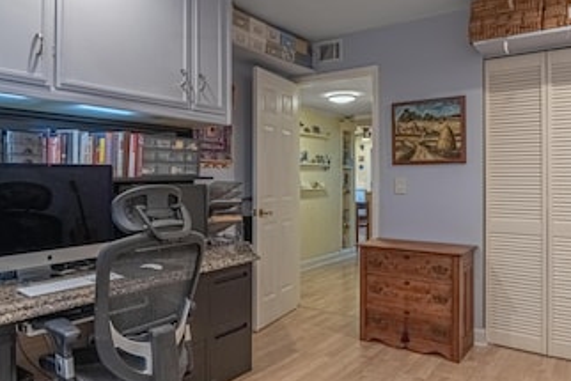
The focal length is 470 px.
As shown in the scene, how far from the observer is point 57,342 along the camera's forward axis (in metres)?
1.75

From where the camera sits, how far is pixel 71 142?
7.72ft

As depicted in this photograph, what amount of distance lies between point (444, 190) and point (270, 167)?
1.38m

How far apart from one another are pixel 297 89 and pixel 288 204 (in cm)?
107

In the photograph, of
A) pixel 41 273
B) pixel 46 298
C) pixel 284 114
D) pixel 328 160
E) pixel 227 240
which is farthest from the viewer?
pixel 328 160

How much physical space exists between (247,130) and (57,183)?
1.96 meters

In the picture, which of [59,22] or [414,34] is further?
[414,34]

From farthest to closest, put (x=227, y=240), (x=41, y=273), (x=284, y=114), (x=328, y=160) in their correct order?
(x=328, y=160), (x=284, y=114), (x=227, y=240), (x=41, y=273)

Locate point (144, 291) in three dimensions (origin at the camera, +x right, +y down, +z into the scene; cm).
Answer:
(-55, 38, 183)

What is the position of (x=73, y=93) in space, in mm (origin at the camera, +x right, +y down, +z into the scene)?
(-1009, -467, 2123)

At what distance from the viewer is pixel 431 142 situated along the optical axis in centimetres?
377

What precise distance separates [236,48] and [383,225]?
1891mm

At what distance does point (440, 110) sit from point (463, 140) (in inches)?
11.5

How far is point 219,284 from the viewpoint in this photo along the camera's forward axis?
273cm

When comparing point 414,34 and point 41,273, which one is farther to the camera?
point 414,34

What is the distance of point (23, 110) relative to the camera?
2.32 metres

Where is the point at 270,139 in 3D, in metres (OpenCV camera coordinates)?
(-0.14, -0.45, 3.92)

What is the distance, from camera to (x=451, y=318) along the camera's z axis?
3.33m

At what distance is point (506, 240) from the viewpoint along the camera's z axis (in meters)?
3.55

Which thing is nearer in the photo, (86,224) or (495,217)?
(86,224)

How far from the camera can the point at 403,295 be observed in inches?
138

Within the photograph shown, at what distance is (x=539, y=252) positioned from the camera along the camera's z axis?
11.3 feet

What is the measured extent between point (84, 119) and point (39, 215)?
779mm
